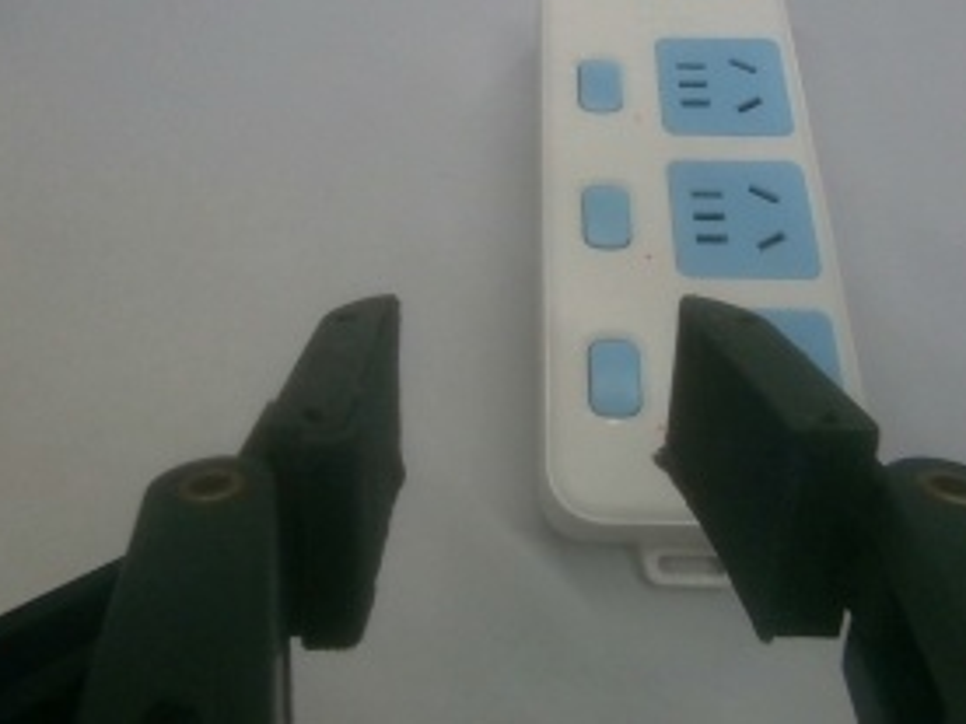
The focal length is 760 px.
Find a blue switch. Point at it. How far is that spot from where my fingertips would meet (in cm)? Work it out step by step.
Where the fingertips would meet: at (531, 348), depth ~ 11.2 cm
Blue switch: at (614, 362), depth ~ 17.2 cm
Forward = object depth - fingertip depth = 17.2 - 11.2 = 6.0 cm
Right of the fingertips ~ 2.3 cm
Down from the fingertips ~ 0.7 cm
Distance = sqrt(forward**2 + right**2 + down**2) = sqrt(6.0**2 + 2.3**2 + 0.7**2) = 6.5 cm
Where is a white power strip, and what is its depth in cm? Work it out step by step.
Pixel: (687, 211)
Edges: (544, 272), (838, 272)
Size in the image = 838 - 544 = 294 px
True size ~ 7.0 cm
Depth = focal length * true size / size in the image = 760 * 7.0 / 294 = 18.1 cm
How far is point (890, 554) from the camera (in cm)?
6.4
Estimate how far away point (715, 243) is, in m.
0.184
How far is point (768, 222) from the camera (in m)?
0.186
